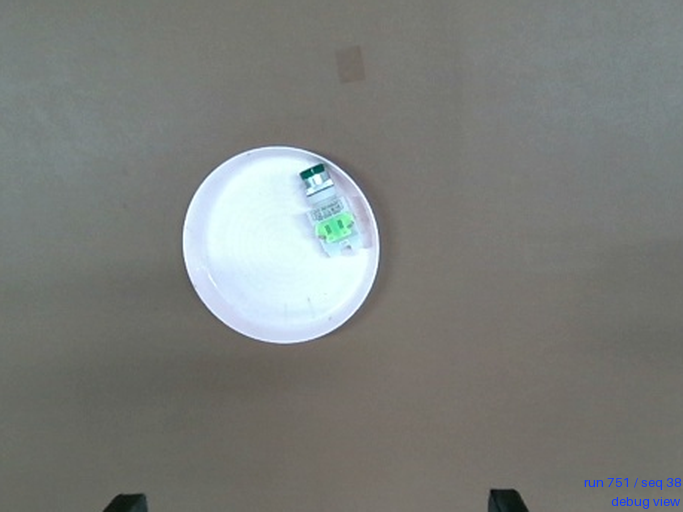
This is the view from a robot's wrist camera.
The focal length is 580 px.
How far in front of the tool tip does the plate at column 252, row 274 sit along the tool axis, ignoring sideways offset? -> 0.40 metres
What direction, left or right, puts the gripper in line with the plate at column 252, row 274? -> left
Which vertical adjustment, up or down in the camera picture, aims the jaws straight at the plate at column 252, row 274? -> up
